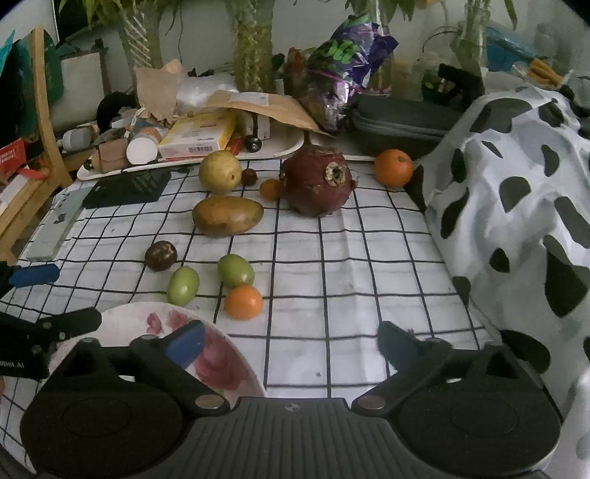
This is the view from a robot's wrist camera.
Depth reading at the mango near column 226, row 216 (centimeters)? 26.2 centimetres
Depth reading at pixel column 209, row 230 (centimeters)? 26.6 centimetres
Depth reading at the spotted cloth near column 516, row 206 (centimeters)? 21.6 centimetres
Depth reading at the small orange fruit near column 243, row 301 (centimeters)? 21.1 centimetres
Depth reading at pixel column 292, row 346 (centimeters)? 20.4 centimetres
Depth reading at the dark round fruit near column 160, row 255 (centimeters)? 24.8 centimetres
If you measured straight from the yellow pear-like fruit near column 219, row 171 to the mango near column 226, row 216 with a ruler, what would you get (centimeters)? 7.3 centimetres
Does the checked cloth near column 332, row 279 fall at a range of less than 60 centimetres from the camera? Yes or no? yes
